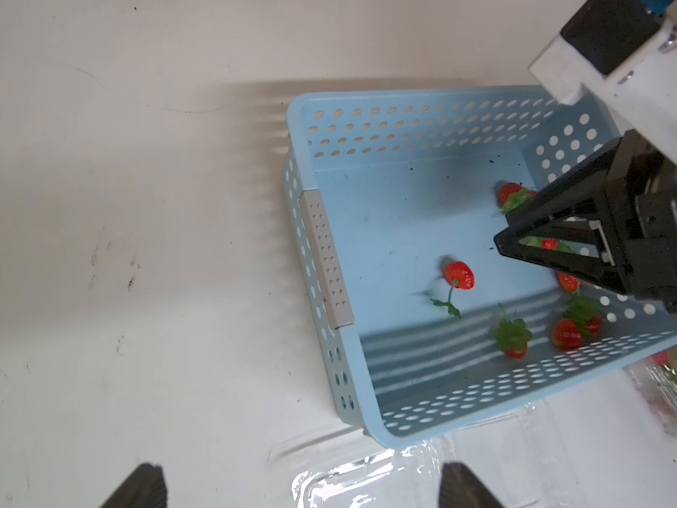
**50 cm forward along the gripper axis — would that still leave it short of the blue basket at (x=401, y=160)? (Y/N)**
N

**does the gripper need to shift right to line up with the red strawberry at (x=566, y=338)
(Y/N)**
Y

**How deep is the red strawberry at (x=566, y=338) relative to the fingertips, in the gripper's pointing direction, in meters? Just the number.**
0.213

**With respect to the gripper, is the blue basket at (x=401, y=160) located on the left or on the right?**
right

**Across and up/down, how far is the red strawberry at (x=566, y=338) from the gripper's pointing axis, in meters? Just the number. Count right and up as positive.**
[0.227, -0.123]

